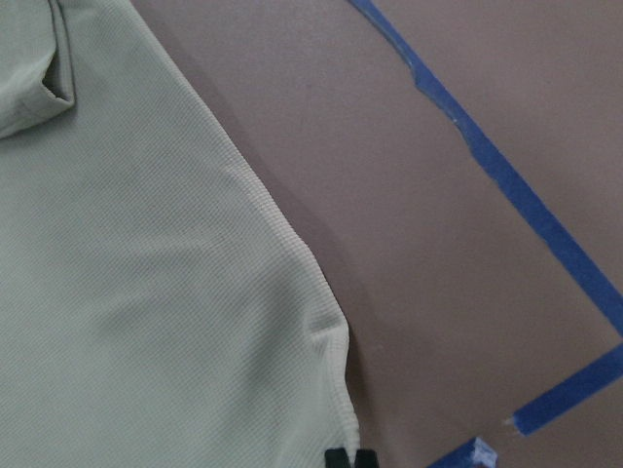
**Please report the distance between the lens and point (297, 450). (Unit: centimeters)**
Point (297, 450) is at a depth of 18.5 cm.

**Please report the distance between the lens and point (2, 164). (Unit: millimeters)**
Point (2, 164) has a depth from the camera of 259 mm.

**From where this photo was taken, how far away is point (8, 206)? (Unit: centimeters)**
The distance from the camera to point (8, 206) is 25.5 cm.

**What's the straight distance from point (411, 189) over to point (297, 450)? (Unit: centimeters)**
Point (411, 189) and point (297, 450) are 12.2 cm apart.

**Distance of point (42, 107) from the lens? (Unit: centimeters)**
Point (42, 107) has a depth from the camera of 24.3 cm.

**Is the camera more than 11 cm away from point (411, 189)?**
Yes.

